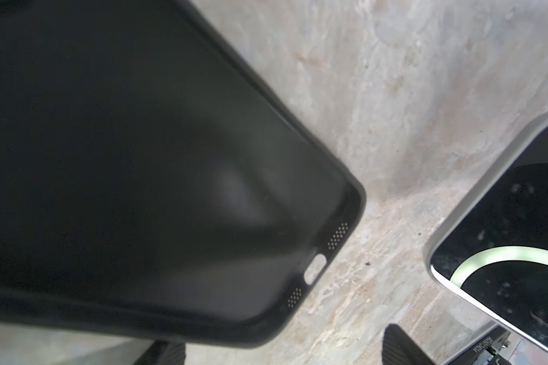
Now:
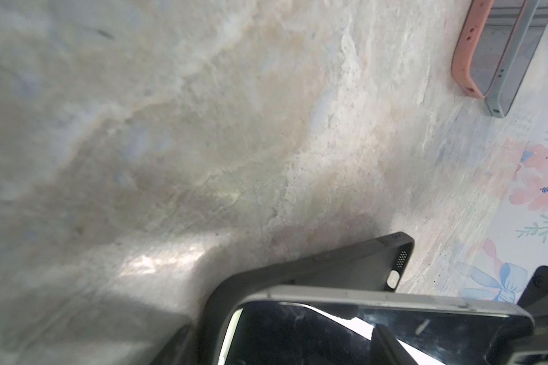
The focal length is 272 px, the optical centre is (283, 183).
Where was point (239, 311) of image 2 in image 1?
moved
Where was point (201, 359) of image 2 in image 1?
moved
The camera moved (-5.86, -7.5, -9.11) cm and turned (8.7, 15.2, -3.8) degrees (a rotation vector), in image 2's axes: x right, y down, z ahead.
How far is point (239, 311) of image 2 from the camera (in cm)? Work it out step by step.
Match in image 1: it moved, so can't triangulate
Depth by eye ~ 8.7 cm
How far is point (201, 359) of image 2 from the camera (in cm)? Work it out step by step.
Match in image 1: it moved, so can't triangulate
Depth by eye ~ 9.1 cm
